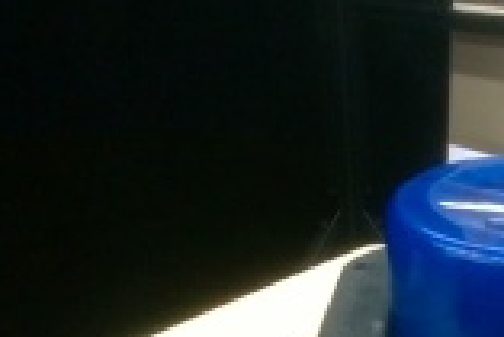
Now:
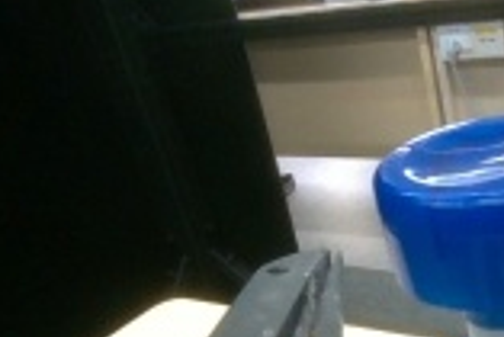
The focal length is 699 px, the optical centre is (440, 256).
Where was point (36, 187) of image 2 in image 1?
[237, 119]
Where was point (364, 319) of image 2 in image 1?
hidden
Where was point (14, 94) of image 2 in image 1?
[241, 33]
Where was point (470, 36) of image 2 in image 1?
out of view
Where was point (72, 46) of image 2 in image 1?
[297, 1]
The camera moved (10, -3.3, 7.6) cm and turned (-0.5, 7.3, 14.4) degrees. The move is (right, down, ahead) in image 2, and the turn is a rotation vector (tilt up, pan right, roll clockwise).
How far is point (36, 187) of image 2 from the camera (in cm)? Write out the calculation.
Match in image 1: (237, 119)
Lens distortion: small
With the camera's turn undone = (237, 119) rotated by (0.5, -7.3, -14.4) degrees = (106, 175)
Disparity in x = 106 − 36 = 70 px
Pixels from centre = 106 − 440 = -334 px
Depth = (focal length × move right − pixels from centre × move ahead) / disparity = (699 × 10 − (-334) × 7.6) / 70 = (6990 − (-2538.4)) / 70 = 9528.4 / 70 = 136.1 cm
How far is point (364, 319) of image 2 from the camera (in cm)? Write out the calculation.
Match in image 1: hidden, so can't triangulate
Depth by eye ≈ 183.0 cm
